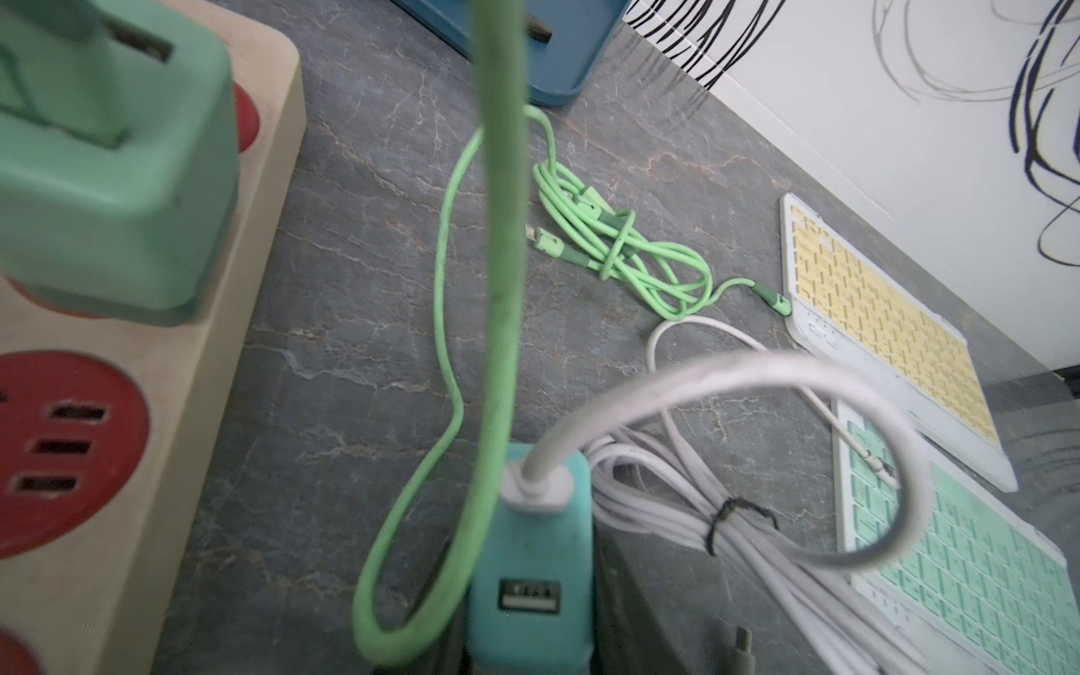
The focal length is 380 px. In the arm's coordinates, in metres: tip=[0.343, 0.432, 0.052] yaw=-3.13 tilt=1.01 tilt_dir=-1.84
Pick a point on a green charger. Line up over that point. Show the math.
Green charger: at (118, 116)
Spot straight below the gripper: (531, 552)
Error right in the image ≈ -0.084 m
Error up in the image ≈ 0.050 m
Image right, in the arm's axes = (cos(yaw), sin(yaw)) = (cos(-3.13), sin(-3.13)) = (-1.000, -0.012)
Image up, in the arm's axes = (-sin(yaw), cos(yaw)) = (0.012, -1.000)
Move = error right × image right + error up × image up = -0.084 × (-1.000, -0.012) + 0.050 × (0.012, -1.000) = (0.085, -0.049) m
New position = tip + move = (0.343, 0.432) + (0.085, -0.049) = (0.428, 0.383) m
Distance to move = √(0.085² + (-0.049)²) = 0.098 m
Lined up to begin with (within 0.02 m)? 0.098 ≥ 0.02, so no
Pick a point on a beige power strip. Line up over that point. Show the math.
Beige power strip: at (84, 589)
Spot straight below the gripper: (531, 552)
Error right in the image ≈ -0.086 m
Error up in the image ≈ -0.007 m
Image right, in the arm's axes = (cos(yaw), sin(yaw)) = (cos(-3.13), sin(-3.13)) = (-1.000, -0.012)
Image up, in the arm's axes = (-sin(yaw), cos(yaw)) = (0.012, -1.000)
Move = error right × image right + error up × image up = -0.086 × (-1.000, -0.012) + (-0.007) × (0.012, -1.000) = (0.086, 0.008) m
New position = tip + move = (0.343, 0.432) + (0.086, 0.008) = (0.429, 0.440) m
Distance to move = √(0.086² + 0.008²) = 0.086 m
Lined up to begin with (within 0.02 m)? 0.086 ≥ 0.02, so no
